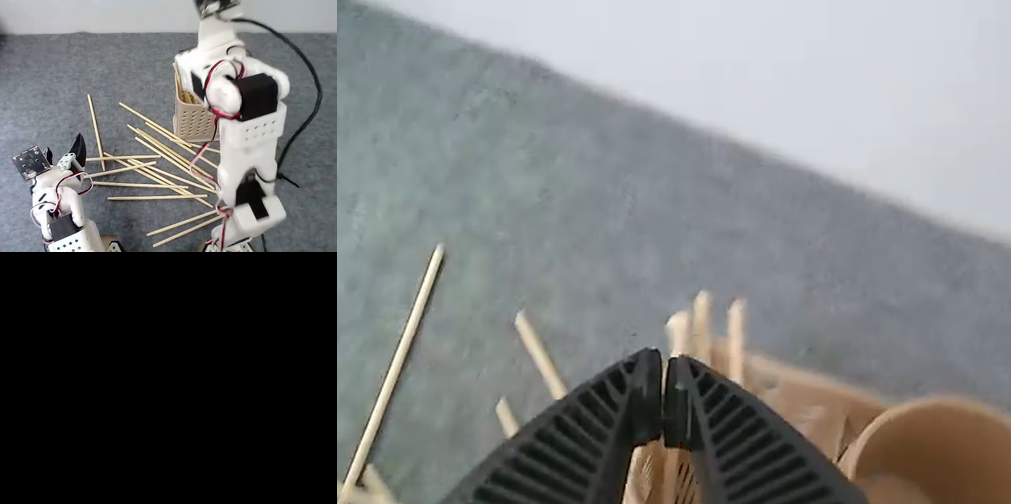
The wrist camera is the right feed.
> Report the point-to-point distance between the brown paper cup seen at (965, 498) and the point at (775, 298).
Just about 202 millimeters.
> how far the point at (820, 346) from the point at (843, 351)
That's roughly 16 millimeters.
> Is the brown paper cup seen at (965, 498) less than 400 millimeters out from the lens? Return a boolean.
True
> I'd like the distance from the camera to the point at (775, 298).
Its depth is about 422 millimeters.
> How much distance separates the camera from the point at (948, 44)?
Its depth is about 357 millimeters.
